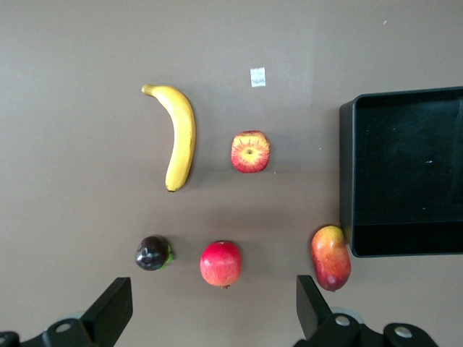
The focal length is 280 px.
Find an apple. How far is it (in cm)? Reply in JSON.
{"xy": [249, 144], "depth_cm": 44.1}
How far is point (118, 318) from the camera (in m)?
0.133
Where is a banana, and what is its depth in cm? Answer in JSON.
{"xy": [174, 101], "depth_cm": 46.4}
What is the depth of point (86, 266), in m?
0.585
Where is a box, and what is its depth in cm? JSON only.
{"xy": [401, 137], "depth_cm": 47.6}
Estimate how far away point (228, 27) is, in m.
0.461
